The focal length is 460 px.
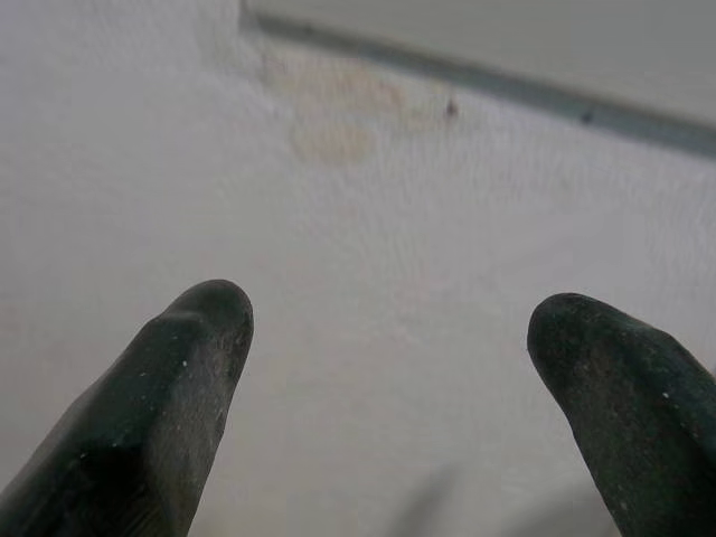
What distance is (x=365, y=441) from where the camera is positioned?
0.994ft

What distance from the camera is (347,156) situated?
0.20m

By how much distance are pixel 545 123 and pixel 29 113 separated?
24.5 centimetres

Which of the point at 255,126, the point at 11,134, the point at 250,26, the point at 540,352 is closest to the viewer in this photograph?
the point at 540,352

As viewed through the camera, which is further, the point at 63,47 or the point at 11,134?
the point at 11,134

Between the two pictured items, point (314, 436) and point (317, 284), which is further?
point (314, 436)

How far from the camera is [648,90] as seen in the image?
16.8 cm

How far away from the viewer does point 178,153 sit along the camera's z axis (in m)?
0.22

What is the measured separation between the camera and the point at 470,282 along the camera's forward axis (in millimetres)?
227

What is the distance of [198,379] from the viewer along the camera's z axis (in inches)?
2.78

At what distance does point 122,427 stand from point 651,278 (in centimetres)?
22.6

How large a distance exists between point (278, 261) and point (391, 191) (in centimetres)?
7.3

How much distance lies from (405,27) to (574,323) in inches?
5.45

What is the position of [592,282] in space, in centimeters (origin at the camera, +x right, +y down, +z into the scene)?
(11.1, 0.6, 21.5)

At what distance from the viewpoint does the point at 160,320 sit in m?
0.07

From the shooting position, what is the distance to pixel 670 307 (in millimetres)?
214

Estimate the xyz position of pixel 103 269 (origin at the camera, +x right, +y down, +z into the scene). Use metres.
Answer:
(-0.155, -0.001, 0.268)

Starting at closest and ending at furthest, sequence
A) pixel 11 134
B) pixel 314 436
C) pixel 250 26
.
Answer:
pixel 250 26 < pixel 11 134 < pixel 314 436

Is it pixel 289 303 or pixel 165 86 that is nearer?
pixel 165 86

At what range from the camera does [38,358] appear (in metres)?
0.32

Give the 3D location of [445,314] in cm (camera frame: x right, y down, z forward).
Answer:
(4.5, 2.4, 24.0)

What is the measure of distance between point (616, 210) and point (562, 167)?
0.03m

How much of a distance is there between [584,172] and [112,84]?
216 mm
